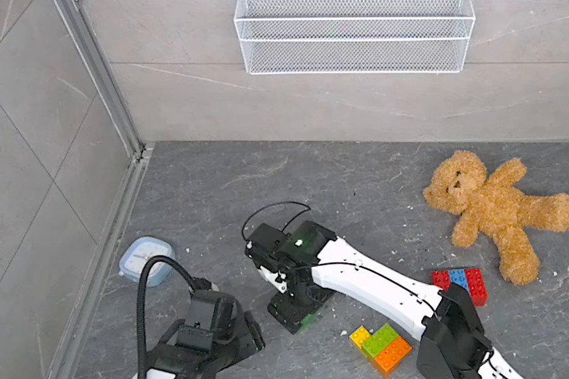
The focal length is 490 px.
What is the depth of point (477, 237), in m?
1.036
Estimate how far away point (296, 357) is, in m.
0.888
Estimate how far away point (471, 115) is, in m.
1.208
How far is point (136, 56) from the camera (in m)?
1.074
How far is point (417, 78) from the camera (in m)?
1.116
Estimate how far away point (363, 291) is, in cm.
66.6
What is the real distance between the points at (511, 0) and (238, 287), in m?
0.798
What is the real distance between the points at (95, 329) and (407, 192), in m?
0.706
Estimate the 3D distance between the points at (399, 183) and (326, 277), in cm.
51.3
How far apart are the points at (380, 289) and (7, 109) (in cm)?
67.1
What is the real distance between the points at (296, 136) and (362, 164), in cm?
19.5
